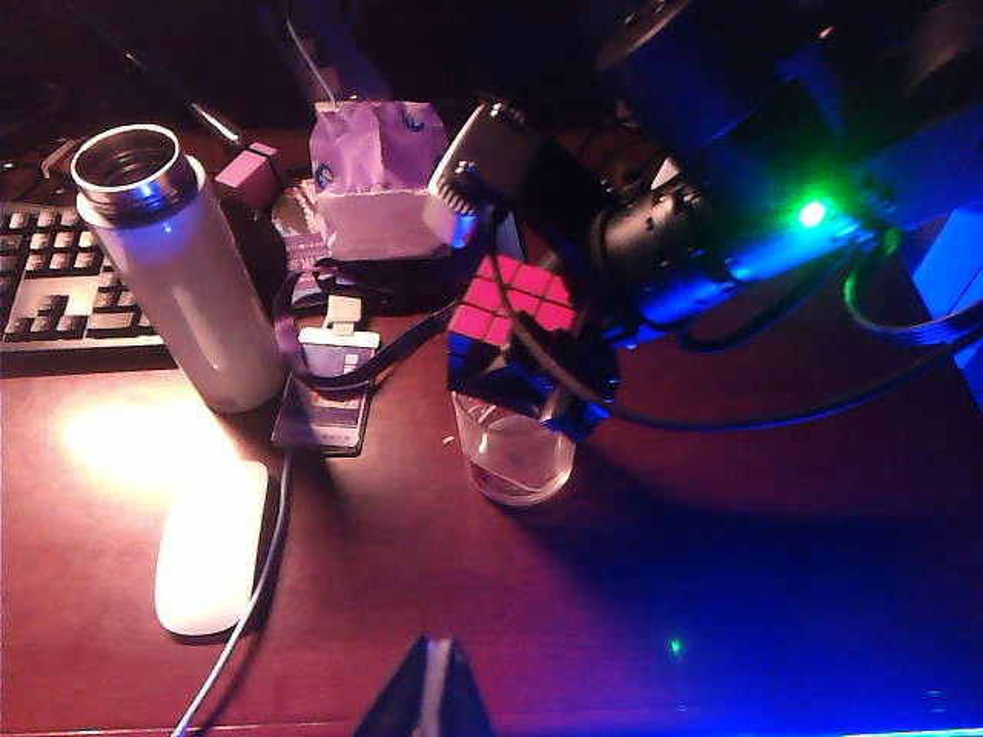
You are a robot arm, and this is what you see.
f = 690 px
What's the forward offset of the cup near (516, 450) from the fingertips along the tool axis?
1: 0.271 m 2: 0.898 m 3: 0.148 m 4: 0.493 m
1
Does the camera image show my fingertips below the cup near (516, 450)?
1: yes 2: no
1
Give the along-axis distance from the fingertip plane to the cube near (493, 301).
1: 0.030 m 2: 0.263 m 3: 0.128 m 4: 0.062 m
2
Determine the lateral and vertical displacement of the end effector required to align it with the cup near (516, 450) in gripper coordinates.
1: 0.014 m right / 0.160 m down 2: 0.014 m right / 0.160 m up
1
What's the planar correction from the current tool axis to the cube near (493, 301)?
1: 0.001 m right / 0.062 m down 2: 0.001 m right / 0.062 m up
1
